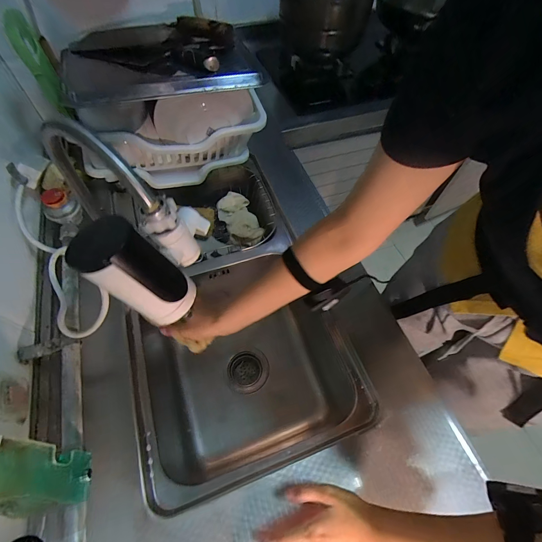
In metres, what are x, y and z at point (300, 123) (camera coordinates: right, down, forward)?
(0.090, -0.449, 0.876)

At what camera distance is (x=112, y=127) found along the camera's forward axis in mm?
611

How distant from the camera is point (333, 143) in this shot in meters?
0.999

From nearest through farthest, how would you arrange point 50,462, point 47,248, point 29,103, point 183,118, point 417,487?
1. point 50,462
2. point 417,487
3. point 47,248
4. point 183,118
5. point 29,103

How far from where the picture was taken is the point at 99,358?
60.3 centimetres

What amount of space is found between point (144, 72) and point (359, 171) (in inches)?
32.22

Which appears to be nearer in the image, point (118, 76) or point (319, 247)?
point (319, 247)

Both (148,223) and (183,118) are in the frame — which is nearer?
(148,223)

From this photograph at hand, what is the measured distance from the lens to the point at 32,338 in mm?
484

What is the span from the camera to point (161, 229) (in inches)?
12.86

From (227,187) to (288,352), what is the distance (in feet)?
1.564

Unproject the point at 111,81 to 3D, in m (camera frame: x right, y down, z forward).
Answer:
(-0.315, -0.374, 0.567)

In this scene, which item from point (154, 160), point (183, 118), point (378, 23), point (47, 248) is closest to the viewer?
point (47, 248)

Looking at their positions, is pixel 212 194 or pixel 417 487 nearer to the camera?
pixel 417 487

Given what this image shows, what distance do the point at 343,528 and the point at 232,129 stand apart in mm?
724

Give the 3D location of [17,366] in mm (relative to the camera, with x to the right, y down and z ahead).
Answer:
(-383, 144, 435)

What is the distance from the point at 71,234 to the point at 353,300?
1.919 feet

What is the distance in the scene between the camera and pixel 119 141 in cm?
61.8

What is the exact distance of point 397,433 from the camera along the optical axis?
0.461m

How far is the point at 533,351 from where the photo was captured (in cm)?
40.0

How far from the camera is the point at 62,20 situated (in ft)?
2.205

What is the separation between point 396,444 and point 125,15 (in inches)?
47.26

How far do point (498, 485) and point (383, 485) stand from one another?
157 mm
